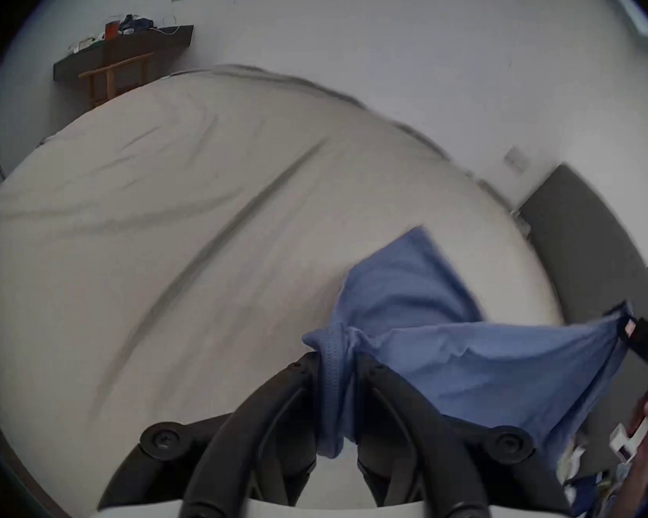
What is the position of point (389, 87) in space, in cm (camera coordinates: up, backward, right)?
(82.3, -81.5, 29.7)

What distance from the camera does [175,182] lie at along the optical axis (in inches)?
11.40

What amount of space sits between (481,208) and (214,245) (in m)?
0.97

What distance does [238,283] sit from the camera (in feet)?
0.81

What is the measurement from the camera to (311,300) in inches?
10.59

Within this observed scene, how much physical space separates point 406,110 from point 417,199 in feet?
2.27

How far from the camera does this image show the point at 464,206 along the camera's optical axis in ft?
2.20

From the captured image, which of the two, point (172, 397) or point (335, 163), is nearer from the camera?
point (172, 397)

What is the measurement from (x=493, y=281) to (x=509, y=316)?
0.354 ft

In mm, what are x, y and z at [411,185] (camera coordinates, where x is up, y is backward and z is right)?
(207, -567, 243)

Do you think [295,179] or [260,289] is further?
[295,179]

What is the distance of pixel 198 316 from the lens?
0.678ft

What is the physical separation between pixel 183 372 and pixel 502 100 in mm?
1432

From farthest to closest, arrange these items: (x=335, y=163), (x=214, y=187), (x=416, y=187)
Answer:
(x=416, y=187)
(x=335, y=163)
(x=214, y=187)

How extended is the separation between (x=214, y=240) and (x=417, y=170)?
0.67m

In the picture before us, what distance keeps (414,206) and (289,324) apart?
0.42 metres

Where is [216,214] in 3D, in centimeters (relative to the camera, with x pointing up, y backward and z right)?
(6.3, -28.6, -15.1)

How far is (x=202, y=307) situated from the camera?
0.21 meters

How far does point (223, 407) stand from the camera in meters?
0.17

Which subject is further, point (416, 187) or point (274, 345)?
point (416, 187)

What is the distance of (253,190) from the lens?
1.105ft

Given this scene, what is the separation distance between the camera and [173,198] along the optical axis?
273mm

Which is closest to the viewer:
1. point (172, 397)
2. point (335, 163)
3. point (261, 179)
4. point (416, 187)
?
point (172, 397)
